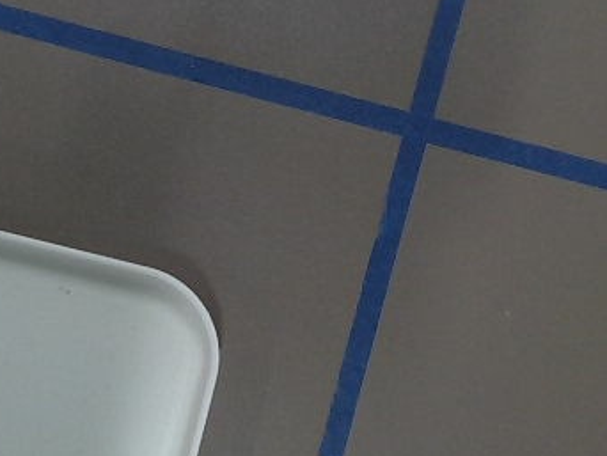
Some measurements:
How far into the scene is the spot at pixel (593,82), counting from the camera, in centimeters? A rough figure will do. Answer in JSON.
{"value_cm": 35}
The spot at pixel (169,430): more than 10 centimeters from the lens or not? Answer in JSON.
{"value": true}
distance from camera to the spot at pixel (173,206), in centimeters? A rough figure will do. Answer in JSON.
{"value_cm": 32}
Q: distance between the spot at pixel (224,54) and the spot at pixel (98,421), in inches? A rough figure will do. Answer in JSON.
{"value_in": 6}
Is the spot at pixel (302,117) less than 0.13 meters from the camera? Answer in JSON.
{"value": false}
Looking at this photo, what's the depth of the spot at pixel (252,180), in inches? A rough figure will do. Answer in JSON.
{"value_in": 13}
